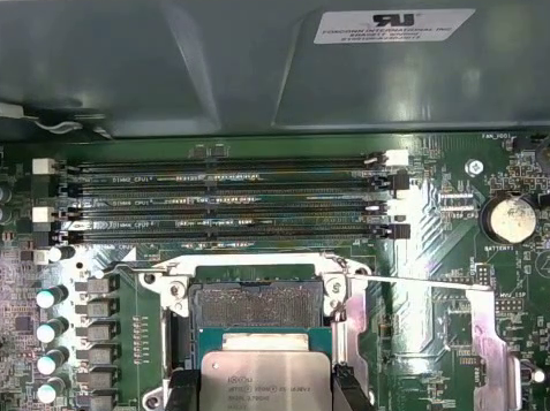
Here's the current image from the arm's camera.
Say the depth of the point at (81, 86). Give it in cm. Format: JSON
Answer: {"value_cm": 13.5}
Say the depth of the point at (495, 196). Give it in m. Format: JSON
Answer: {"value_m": 0.213}
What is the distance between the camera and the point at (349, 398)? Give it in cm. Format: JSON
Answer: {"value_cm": 13.3}
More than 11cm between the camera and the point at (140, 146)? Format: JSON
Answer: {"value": true}
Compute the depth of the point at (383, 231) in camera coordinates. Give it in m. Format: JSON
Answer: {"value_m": 0.194}
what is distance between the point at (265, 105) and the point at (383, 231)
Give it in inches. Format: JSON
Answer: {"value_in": 2.9}
